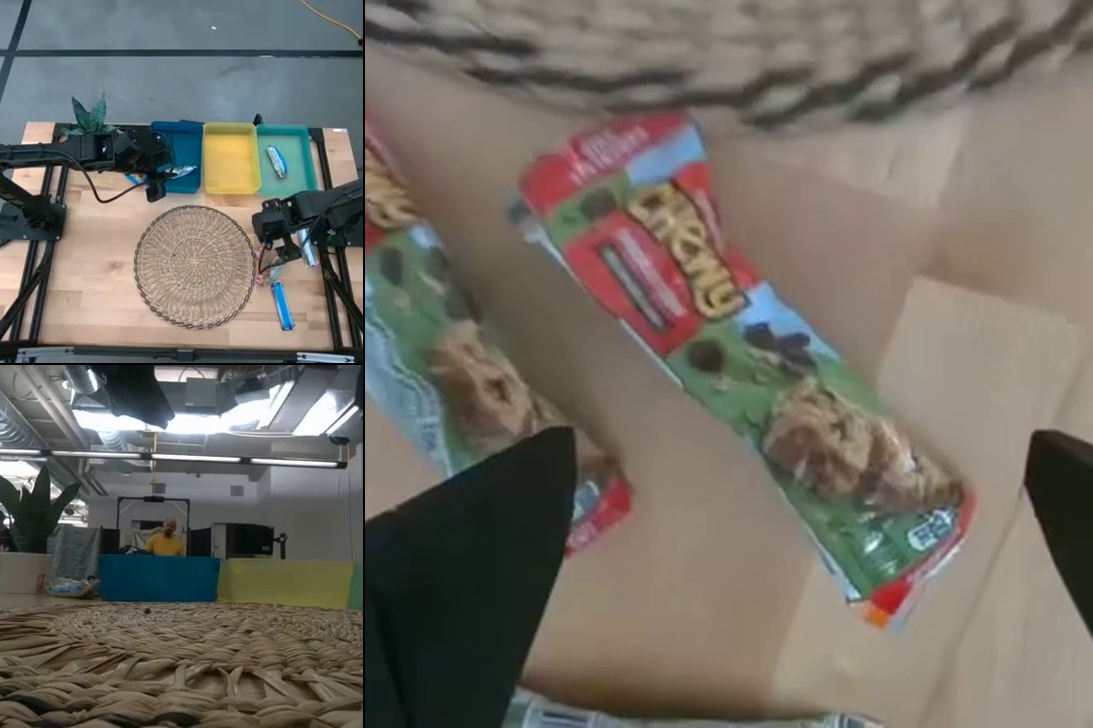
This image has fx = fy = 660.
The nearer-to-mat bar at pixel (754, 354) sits 3.1 cm from the gripper's fingertips.
